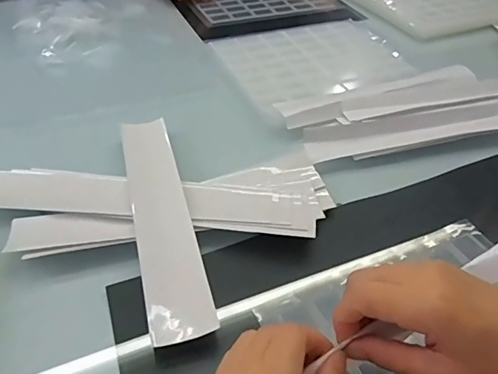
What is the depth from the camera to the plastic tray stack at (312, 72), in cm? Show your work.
Opposite edges: (209, 43), (415, 72)
Real size parallel to the image plane ≈ 31.5 cm
Size in the image = sqrt((415 - 209)^2 + (72 - 43)^2) = 208 px
Focal length ≈ 460 px
Depth = focal length * real size / size in the image = 460 * 31.5 / 208 = 69.7 cm
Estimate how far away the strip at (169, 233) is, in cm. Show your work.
Opposite edges: (131, 124), (185, 341)
Real size parallel to the image plane ≈ 21.5 cm
Size in the image = sqrt((185 - 131)^2 + (341 - 124)^2) = 224 px
Depth = focal length * real size / size in the image = 460 * 21.5 / 224 = 44.2 cm
